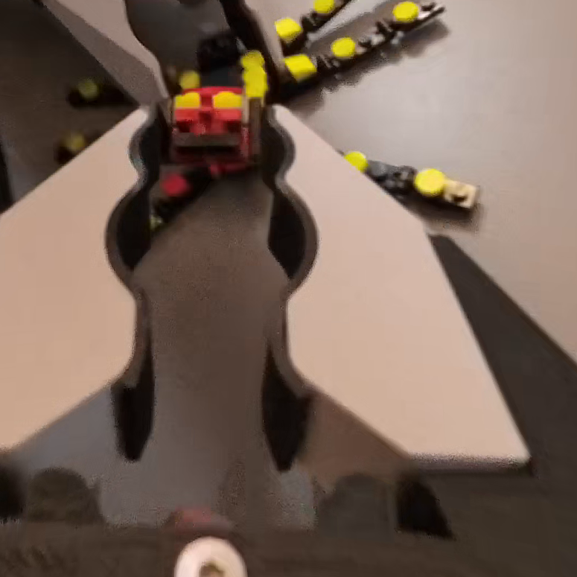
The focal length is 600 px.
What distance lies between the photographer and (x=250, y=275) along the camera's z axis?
0.629ft

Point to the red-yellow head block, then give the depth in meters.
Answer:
[211,126], 0.137 meters

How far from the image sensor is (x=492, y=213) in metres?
0.18

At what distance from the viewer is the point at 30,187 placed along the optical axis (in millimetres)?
237

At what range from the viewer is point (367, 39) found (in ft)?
0.67

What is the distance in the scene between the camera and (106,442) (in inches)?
2.91

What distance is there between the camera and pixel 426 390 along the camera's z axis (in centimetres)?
7.6

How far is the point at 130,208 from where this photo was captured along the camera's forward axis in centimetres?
9.6

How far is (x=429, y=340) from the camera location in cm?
8.1
